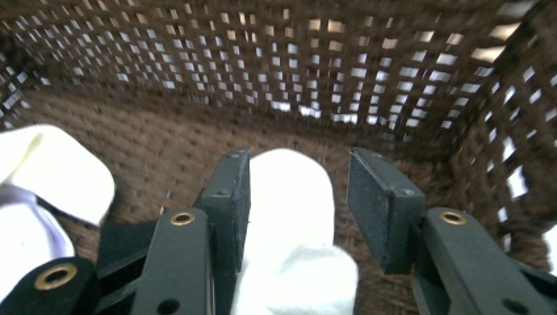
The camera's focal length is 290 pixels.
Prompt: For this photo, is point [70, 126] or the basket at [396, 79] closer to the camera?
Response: The basket at [396, 79] is nearer the lens.

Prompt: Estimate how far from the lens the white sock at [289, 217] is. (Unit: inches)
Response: The depth is 6.8 in.

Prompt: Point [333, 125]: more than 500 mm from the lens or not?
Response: Nope

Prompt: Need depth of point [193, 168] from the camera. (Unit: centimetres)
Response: 21.0 cm.

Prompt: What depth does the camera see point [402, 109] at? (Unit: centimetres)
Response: The depth is 18.5 cm.

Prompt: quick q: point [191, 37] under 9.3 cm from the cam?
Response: Nope

